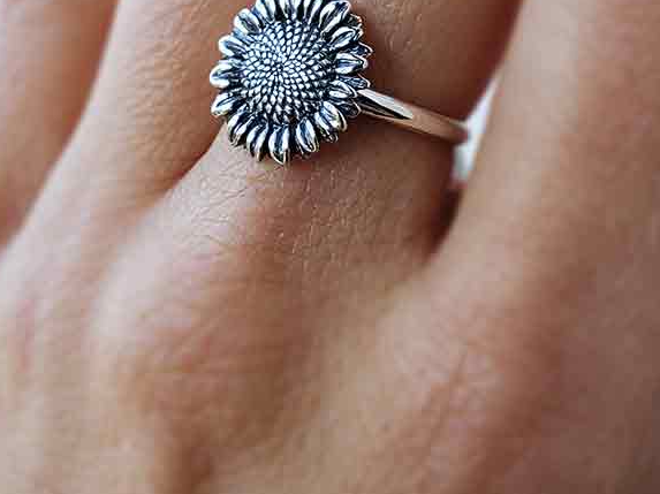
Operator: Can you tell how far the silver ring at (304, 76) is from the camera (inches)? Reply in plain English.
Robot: The estimated depth of the silver ring at (304, 76) from the camera is 6in.
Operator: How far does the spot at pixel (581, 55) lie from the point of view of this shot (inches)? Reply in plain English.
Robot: Seen from the camera, the spot at pixel (581, 55) lies at a depth of 6in.
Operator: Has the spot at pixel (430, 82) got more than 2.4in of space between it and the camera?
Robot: Yep.
